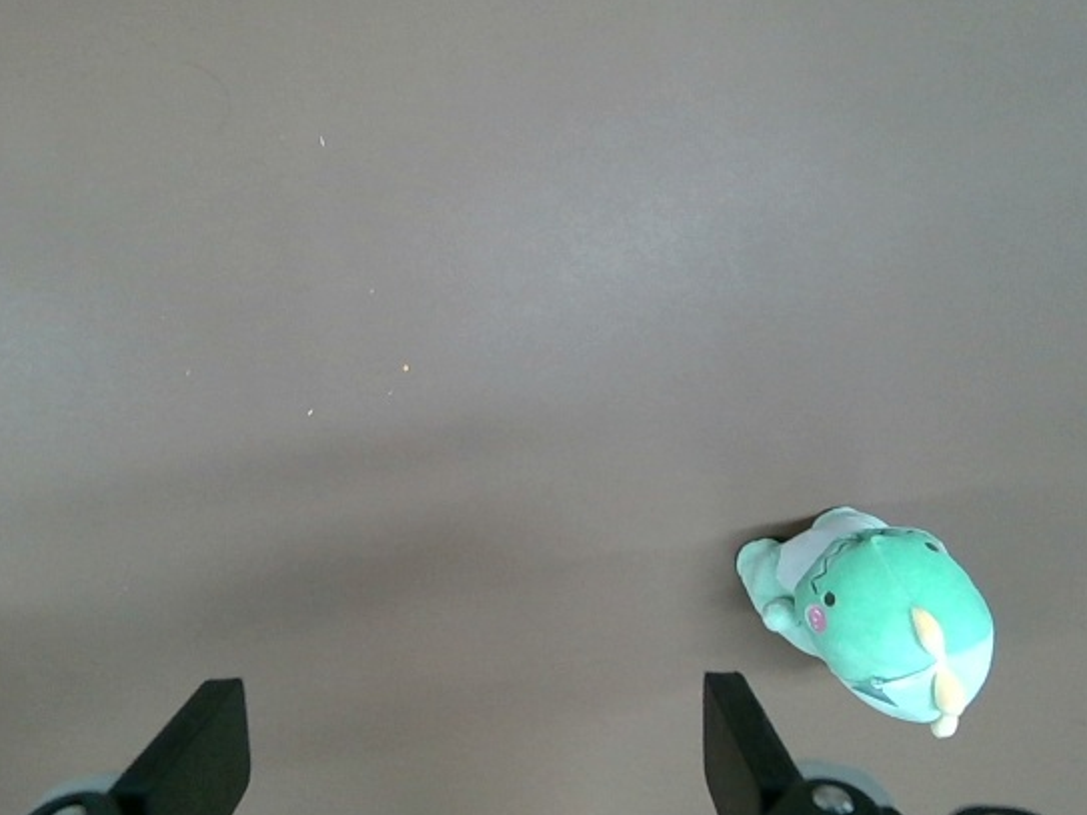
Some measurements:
To fit around the green plush toy at (871, 595), the fingers should spread 98 millimetres.
The object referred to as the green plush toy at (871, 595) is roughly 148 millimetres long.
The camera's distance to the green plush toy at (871, 595) comes out to 435 millimetres.
